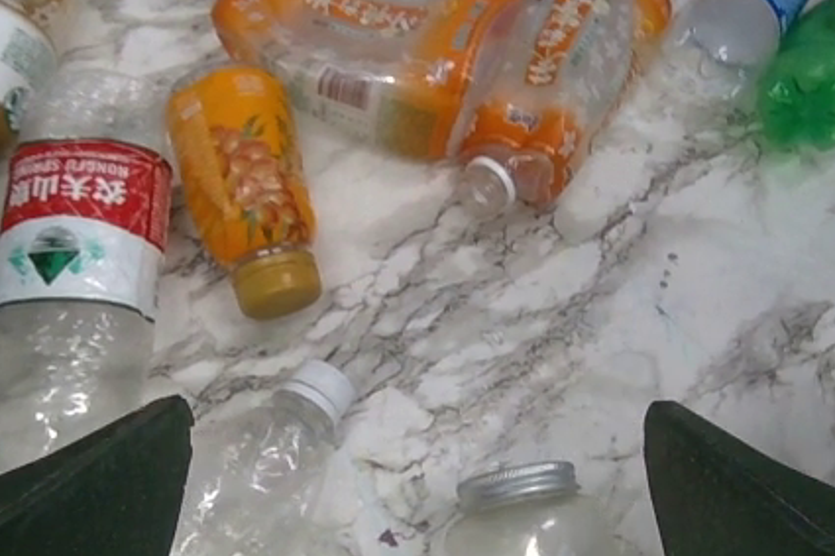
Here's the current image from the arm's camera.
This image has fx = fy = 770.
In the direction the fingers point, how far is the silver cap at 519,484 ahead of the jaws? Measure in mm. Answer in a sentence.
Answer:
Moving straight along its axis, the tool tip reaches the level of the silver cap at 519,484 after 70 mm.
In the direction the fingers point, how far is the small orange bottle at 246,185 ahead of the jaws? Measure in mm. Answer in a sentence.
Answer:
Moving straight along its axis, the tool tip reaches the level of the small orange bottle at 246,185 after 186 mm.
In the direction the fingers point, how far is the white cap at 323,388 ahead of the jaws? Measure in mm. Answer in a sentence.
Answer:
Moving straight along its axis, the tool tip reaches the level of the white cap at 323,388 after 118 mm.
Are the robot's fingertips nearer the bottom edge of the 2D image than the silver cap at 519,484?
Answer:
No.
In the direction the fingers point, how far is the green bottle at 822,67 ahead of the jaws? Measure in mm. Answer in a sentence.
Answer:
Moving straight along its axis, the tool tip reaches the level of the green bottle at 822,67 after 303 mm.
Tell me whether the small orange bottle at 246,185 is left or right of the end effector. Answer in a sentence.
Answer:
With the gripper as reference, the small orange bottle at 246,185 sits to the left.
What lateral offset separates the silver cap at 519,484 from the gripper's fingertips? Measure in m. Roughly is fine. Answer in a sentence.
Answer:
The left-right offset of the silver cap at 519,484 with respect to the end effector is 0.04 m to the right.
